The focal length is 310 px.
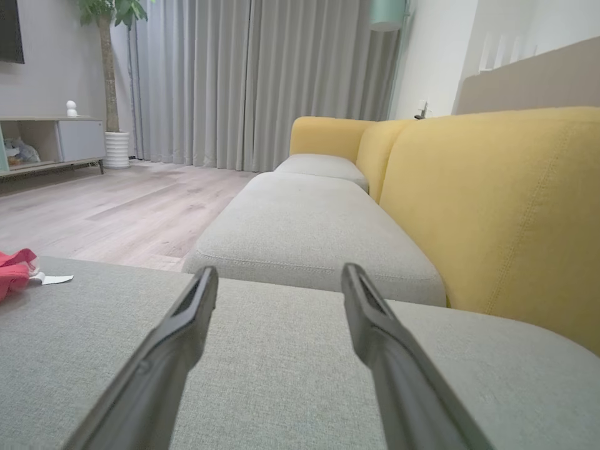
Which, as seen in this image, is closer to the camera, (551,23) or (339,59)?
(551,23)

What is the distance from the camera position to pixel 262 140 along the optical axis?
3.625 m

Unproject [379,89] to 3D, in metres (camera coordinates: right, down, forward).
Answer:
(0.826, -1.416, 3.405)

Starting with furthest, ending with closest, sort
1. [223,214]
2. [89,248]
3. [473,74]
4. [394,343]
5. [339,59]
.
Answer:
1. [339,59]
2. [473,74]
3. [89,248]
4. [223,214]
5. [394,343]

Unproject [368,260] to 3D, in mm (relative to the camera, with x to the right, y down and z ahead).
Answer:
(140, 73, 642)

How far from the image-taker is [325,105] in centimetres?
347.8

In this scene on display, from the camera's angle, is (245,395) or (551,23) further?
(551,23)

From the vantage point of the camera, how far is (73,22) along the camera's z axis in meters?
2.603

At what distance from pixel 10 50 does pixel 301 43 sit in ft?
8.207

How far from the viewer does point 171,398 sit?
0.211 feet

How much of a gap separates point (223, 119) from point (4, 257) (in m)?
3.513

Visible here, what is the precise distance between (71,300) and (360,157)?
2.317 metres

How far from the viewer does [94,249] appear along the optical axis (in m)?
1.291

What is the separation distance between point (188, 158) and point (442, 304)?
3.631 m

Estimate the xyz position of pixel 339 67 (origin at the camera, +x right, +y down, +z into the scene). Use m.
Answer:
(0.406, -1.637, 3.371)

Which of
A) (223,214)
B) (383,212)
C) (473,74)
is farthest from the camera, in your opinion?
(473,74)

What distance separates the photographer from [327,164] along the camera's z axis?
2151mm

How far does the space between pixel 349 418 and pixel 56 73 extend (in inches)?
132.97

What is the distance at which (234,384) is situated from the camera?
24.7cm

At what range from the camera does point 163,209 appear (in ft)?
6.411

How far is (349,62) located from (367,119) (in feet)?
1.978

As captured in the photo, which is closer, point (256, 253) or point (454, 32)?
point (256, 253)

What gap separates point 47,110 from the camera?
7.946 feet
